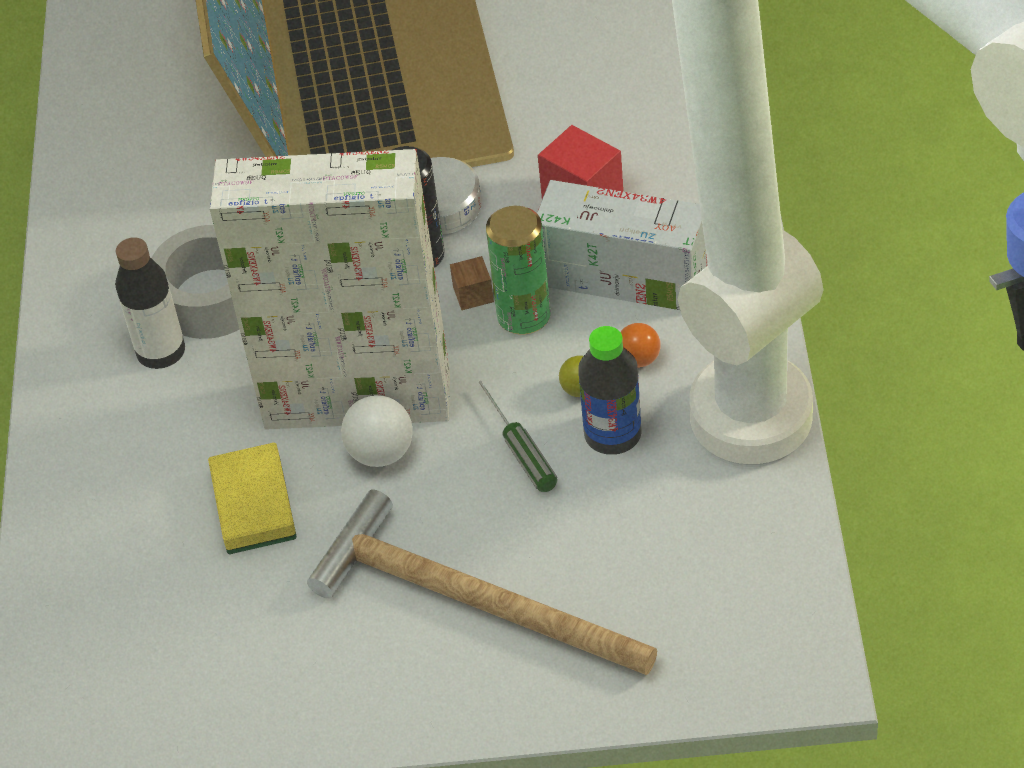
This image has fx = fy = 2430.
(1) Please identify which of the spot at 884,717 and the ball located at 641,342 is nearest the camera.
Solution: the ball located at 641,342
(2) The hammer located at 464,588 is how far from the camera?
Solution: roughly 2.16 m
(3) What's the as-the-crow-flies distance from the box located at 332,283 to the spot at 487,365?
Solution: roughly 0.24 m
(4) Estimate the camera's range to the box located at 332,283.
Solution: roughly 2.16 m
